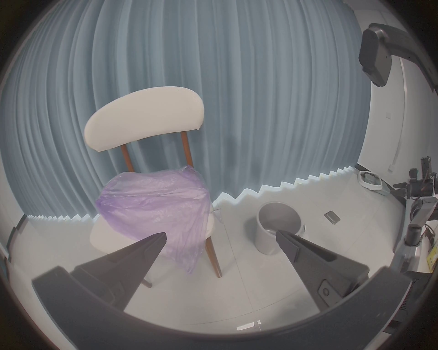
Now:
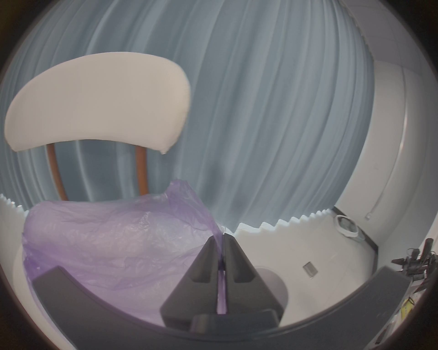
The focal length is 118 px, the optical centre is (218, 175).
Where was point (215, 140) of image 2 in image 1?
[225, 121]
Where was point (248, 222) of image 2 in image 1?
[269, 183]
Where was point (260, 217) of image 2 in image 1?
[278, 177]
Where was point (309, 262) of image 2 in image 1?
[331, 211]
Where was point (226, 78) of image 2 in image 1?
[219, 78]
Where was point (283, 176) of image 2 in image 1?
[286, 136]
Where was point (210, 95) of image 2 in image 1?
[212, 94]
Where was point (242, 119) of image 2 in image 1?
[237, 102]
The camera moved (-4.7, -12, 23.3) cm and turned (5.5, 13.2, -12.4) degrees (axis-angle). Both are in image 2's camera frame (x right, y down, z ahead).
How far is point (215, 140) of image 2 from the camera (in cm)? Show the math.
Same point in image 1: (225, 121)
Lens distortion: small
With the camera's turn undone = (225, 121) rotated by (-5.5, -13.2, 12.4) degrees = (208, 134)
Disparity in x = 208 - 215 = -7 px, too small to triangulate
Depth by eye ≈ 49.0 cm
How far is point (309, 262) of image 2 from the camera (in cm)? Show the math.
Same point in image 1: (331, 211)
Lens distortion: too large to triangulate
Depth by eye ≈ 63.5 cm
